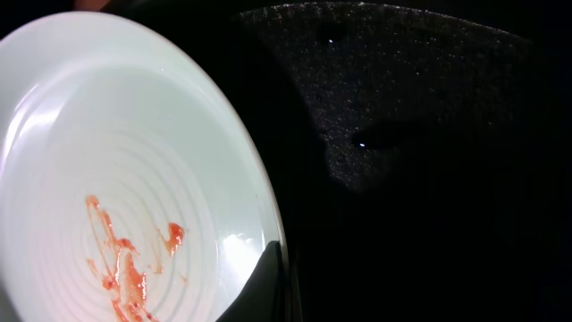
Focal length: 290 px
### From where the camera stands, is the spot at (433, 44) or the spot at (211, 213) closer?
The spot at (433, 44).

